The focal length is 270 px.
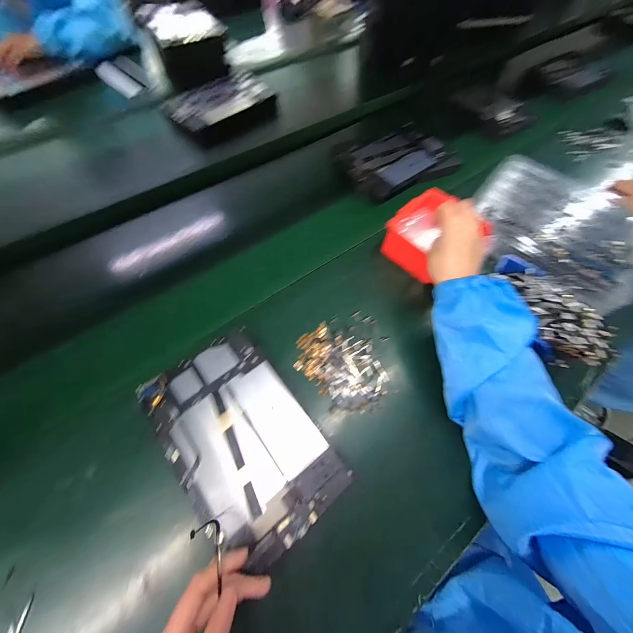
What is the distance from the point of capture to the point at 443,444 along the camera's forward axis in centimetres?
35.6

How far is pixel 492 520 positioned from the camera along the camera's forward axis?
284 millimetres

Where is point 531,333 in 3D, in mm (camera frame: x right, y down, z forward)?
(236, 18, 299)

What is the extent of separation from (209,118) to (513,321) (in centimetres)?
71.4

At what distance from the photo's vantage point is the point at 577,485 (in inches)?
8.82

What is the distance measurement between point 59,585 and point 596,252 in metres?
1.08

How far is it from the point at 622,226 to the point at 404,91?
0.57 m

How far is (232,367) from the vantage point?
0.35 m

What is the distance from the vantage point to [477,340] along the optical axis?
1.004 feet

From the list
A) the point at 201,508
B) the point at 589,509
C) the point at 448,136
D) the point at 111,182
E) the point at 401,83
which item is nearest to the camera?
the point at 589,509

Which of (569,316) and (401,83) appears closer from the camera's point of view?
(569,316)

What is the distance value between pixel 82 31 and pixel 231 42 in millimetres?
433

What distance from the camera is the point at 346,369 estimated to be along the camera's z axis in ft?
1.25

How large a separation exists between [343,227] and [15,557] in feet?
2.45

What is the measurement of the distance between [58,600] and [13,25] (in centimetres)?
125.8

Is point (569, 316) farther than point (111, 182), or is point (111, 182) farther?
point (111, 182)

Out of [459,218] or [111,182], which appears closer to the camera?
[459,218]

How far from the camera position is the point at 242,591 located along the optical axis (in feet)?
0.73

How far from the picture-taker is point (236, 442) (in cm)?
31.3

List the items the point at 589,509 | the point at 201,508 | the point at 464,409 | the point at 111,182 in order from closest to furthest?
the point at 589,509
the point at 201,508
the point at 464,409
the point at 111,182

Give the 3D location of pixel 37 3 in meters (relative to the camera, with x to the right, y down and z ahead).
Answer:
(-0.633, -0.711, 0.619)

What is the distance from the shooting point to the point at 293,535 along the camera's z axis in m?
0.27

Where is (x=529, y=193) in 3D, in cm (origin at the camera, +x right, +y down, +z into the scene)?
(39.5, -22.7, 50.4)
